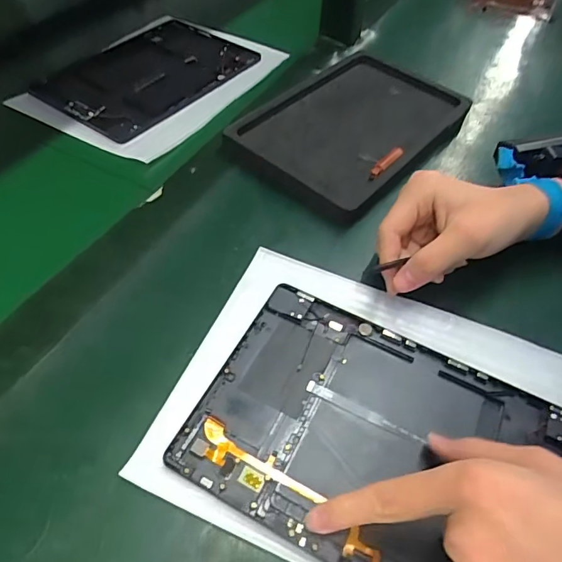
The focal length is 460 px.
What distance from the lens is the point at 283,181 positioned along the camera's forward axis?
1.389ft

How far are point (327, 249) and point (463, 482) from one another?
0.221 m

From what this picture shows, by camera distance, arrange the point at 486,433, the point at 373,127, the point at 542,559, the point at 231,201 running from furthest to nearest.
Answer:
1. the point at 373,127
2. the point at 231,201
3. the point at 486,433
4. the point at 542,559

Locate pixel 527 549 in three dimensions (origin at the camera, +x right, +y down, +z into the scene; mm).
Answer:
(103, 112, 194)

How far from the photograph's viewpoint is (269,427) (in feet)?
0.979

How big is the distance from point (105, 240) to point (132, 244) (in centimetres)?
2.3

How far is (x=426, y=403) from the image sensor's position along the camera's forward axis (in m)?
0.314

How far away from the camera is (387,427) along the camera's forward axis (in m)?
0.301

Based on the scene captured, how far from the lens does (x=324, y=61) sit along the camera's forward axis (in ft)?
1.874

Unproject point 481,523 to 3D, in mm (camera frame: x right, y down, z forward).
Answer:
(88, 106, 203)

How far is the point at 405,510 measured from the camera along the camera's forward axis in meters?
0.233

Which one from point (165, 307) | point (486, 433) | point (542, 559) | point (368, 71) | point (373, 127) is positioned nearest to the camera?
point (542, 559)

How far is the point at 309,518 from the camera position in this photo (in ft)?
0.854

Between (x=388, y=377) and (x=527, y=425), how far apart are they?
9.3 cm

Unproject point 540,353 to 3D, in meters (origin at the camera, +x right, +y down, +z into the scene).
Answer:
(0.190, 0.053, 0.340)

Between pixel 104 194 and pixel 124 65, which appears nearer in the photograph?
pixel 104 194

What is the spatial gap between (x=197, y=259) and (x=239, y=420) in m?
0.140

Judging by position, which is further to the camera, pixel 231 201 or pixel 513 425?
pixel 231 201

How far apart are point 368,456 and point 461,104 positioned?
389 mm

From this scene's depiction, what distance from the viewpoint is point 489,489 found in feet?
0.687

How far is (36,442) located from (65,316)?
0.092m

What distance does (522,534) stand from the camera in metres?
0.197
